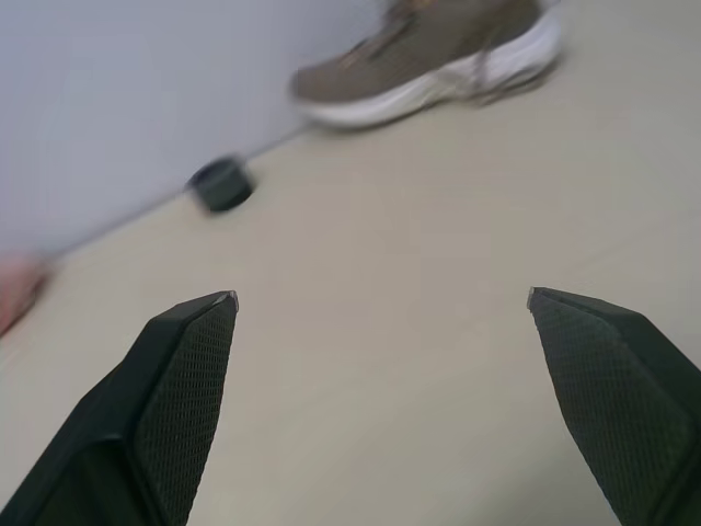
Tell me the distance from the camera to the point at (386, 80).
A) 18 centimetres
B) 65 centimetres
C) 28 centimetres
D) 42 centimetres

D

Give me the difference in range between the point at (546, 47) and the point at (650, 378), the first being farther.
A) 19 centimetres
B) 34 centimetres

B

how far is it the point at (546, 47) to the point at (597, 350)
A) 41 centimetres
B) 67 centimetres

A

